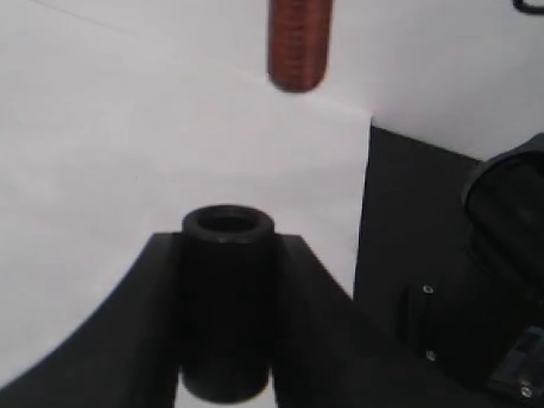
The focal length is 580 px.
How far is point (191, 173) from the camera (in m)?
0.587
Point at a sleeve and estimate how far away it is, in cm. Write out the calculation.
Pixel: (227, 304)
Edge pixels: (228, 205), (228, 403)
Size in the image = 403 - 205 = 198 px
True size ≈ 3.7 cm
Depth = focal length · true size / size in the image = 580 · 3.7 / 198 = 10.8 cm
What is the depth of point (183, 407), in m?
0.401
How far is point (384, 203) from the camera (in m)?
0.642
